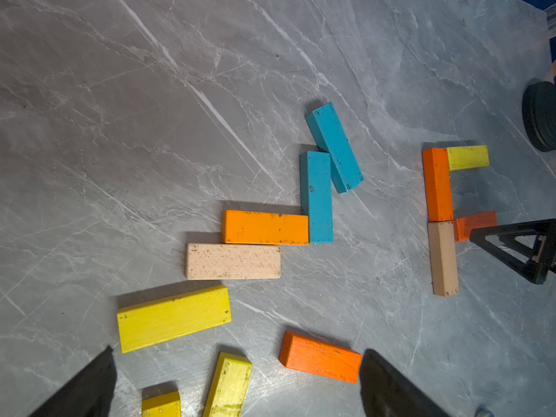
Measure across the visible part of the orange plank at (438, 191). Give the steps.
Actual size: about 8.9 cm
Opposite edges: (434, 148), (441, 221)
Size in the image = sqrt((441 - 434)^2 + (221 - 148)^2) = 73 px
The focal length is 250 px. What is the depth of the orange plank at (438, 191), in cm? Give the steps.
Distance from the camera = focal length * actual size / size in the image = 250 * 8.9 / 73 = 30.5 cm
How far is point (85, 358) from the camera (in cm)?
19.3
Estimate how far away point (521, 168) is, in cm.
41.8
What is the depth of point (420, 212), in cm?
32.9
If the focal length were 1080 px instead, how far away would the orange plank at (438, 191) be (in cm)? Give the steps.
Distance from the camera = focal length * actual size / size in the image = 1080 * 8.9 / 73 = 131.7 cm
